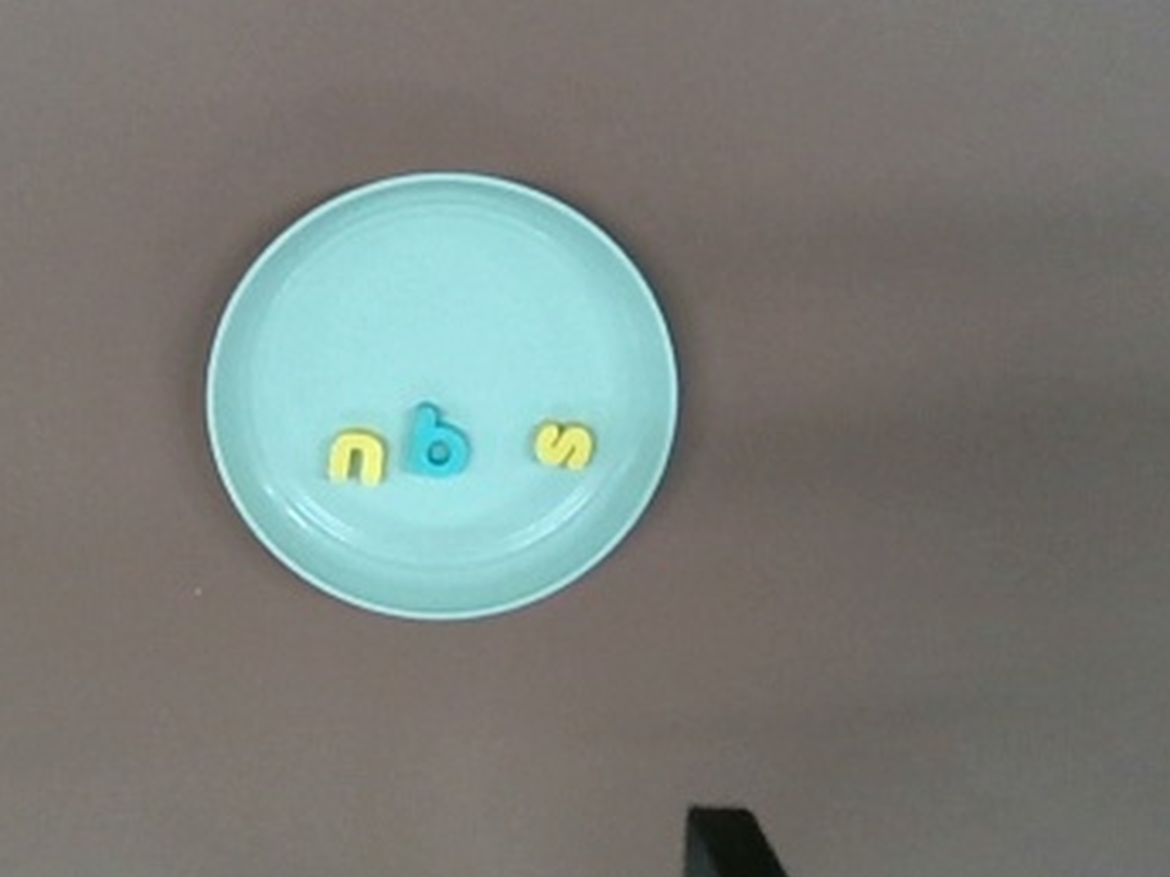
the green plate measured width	7.9 inches
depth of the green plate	22.1 inches
